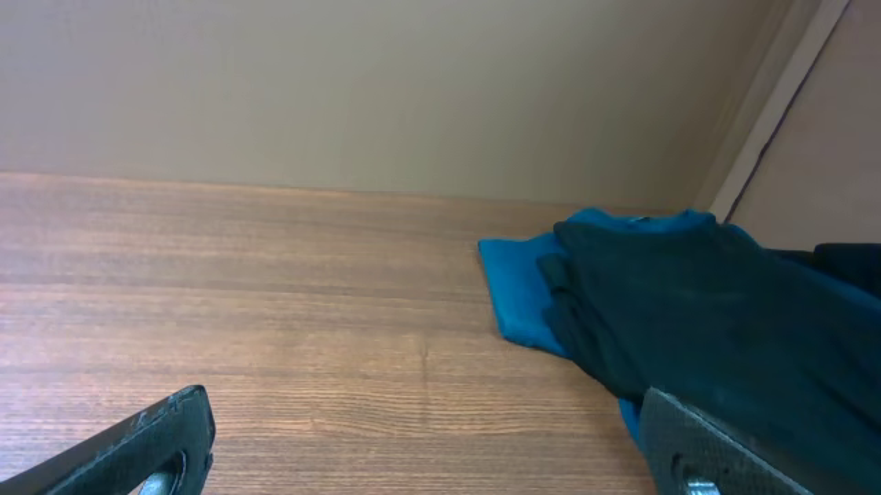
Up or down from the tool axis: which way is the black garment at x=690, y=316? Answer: Down.
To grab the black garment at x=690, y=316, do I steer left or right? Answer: Right.
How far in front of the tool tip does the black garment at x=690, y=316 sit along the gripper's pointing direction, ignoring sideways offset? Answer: Roughly 9in.
